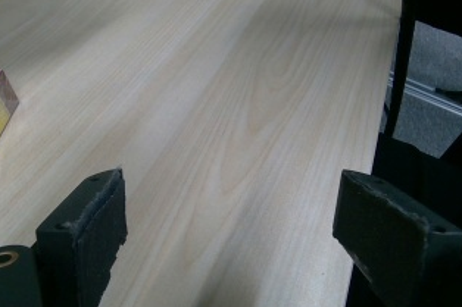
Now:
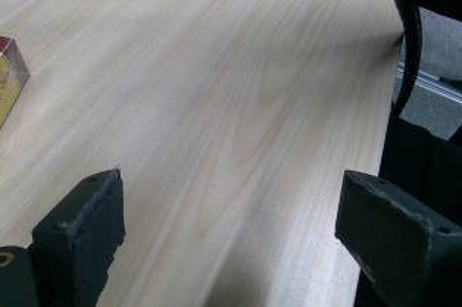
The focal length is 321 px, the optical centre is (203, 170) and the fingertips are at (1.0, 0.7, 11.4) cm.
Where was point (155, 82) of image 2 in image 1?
[144, 108]
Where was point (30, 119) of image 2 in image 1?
[18, 148]
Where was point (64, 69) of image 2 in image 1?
[53, 96]
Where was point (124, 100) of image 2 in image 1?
[112, 127]
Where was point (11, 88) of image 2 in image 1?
out of view
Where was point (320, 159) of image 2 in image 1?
[311, 175]
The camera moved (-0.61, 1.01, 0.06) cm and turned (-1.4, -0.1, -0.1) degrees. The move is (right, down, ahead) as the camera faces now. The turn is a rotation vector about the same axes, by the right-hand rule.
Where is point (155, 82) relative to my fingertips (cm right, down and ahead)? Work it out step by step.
Same point in image 1: (144, 108)
Lens distortion: small
With the camera's turn undone = (144, 108) rotated by (1.4, 0.1, 0.1) degrees = (144, 100)
Disparity in y = 100 - 82 = 18 px
Pixels from centre = 100 - 170 = -70 px
Depth = (focal length × move down - pixels from centre × move ahead) / disparity = (321 × 1.01 - (-70) × 0.06) / 18 = (324.21 - (-4.2)) / 18 = 328.41 / 18 = 18.2 cm
Right of the camera = (x - centre x) × depth / focal length = (155 - 203) × 18.2 / 321 = -2.7 cm
Down from the camera = (y - centre y) × depth / focal length = (82 - 170) × 18.2 / 321 = -5.0 cm
From the fingertips = (right, down, depth) - fingertips = (-2.7, -5.0, 18.2) - (1.0, 0.7, 11.4) = (-3.7, -5.7, 6.8) cm
If I closed now, would that point be between the fingertips? no
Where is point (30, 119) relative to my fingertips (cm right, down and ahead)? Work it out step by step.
Same point in image 1: (18, 148)
Lens distortion: small
With the camera's turn undone = (18, 148) rotated by (1.4, 0.1, 0.1) degrees = (18, 140)
Disparity in y = 140 - 119 = 21 px
Pixels from centre = 140 - 170 = -30 px
Depth = (focal length × move down - pixels from centre × move ahead) / disparity = (321 × 1.01 - (-30) × 0.06) / 21 = (324.21 - (-1.8)) / 21 = 326.01 / 21 = 15.5 cm
Right of the camera = (x - centre x) × depth / focal length = (30 - 203) × 15.5 / 321 = -8.4 cm
Down from the camera = (y - centre y) × depth / focal length = (119 - 170) × 15.5 / 321 = -2.5 cm
From the fingertips = (right, down, depth) - fingertips = (-8.4, -2.5, 15.5) - (1.0, 0.7, 11.4) = (-9.4, -3.2, 4.1) cm
If I closed now, would that point be between the fingertips? no
